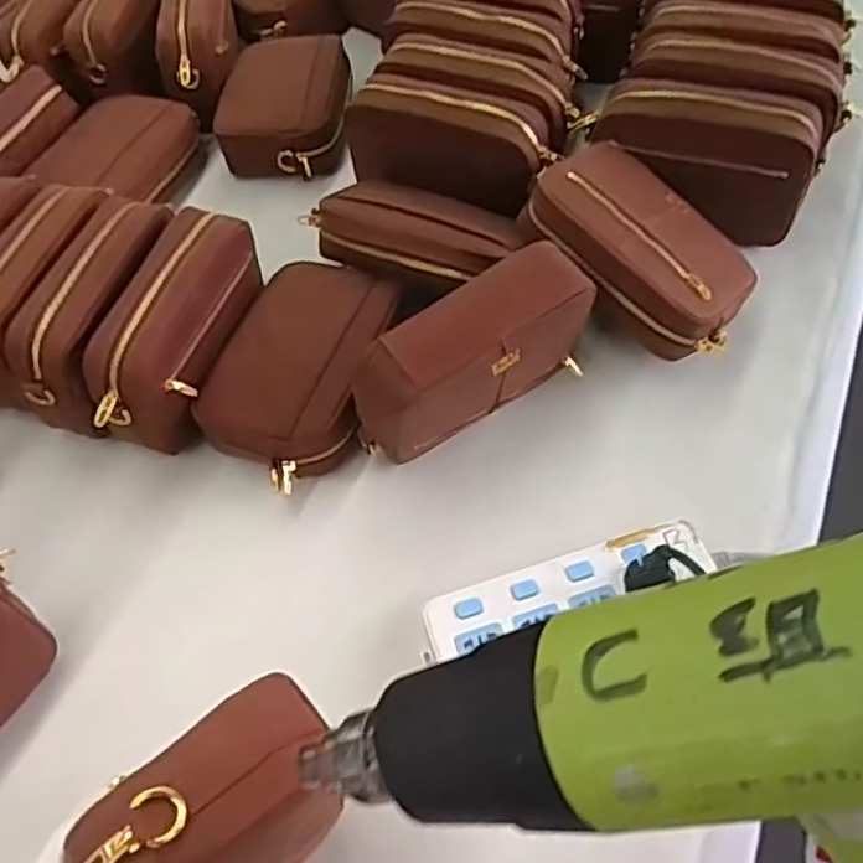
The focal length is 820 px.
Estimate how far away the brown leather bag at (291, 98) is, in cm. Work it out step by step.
Edge pixels: (282, 37), (282, 176)
Actual span ≈ 14.9 cm
Span in pixels = 176 - 37 = 139 px
Depth = focal length · actual span / span in pixels = 820 · 14.9 / 139 = 87.9 cm
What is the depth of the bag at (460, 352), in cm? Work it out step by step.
Edge pixels: (360, 430), (593, 283)
Actual span ≈ 21.2 cm
Span in pixels = √((593 - 360)² + (430 - 283)²) = 275 px
Depth = focal length · actual span / span in pixels = 820 · 21.2 / 275 = 63.2 cm
